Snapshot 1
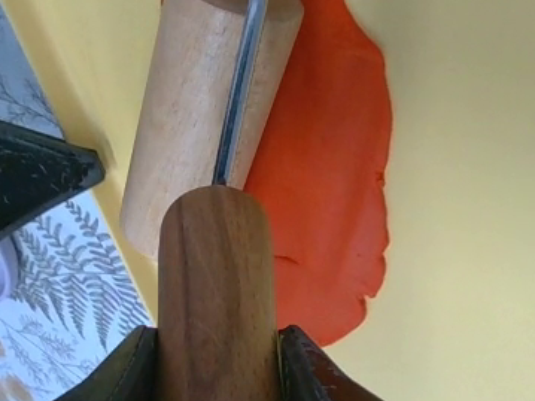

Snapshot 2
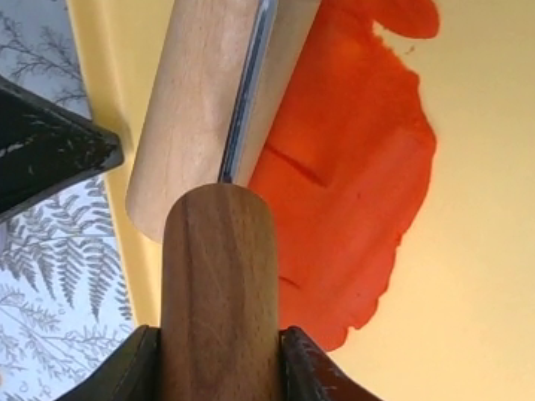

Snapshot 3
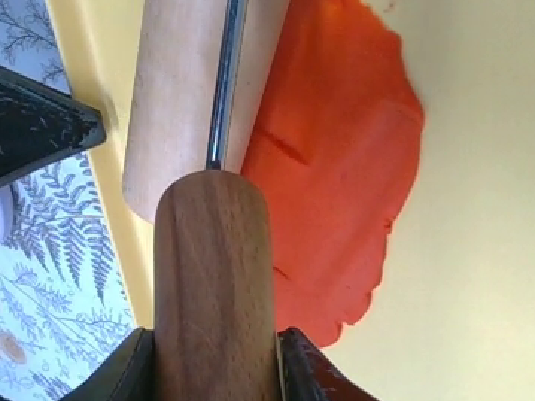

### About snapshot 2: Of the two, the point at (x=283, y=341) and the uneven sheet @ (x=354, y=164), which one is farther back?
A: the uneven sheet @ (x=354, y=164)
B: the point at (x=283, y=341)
A

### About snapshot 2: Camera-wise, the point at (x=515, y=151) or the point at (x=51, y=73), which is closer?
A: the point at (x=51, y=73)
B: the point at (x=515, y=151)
B

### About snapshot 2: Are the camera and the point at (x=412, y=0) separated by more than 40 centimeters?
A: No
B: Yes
A

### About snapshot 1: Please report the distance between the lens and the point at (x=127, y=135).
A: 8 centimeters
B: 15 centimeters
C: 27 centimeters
C

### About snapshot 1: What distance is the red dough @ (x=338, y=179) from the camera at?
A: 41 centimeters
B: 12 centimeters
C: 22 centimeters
C

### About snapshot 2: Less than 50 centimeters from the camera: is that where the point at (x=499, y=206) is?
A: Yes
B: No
A

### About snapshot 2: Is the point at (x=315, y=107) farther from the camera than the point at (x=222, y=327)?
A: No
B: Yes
B

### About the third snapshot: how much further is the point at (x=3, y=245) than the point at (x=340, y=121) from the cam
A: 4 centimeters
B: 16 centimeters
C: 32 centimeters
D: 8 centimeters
B

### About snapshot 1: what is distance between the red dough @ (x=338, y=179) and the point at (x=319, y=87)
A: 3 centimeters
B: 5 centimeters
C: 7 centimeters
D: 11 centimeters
A

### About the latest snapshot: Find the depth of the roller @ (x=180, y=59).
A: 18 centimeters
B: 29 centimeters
A

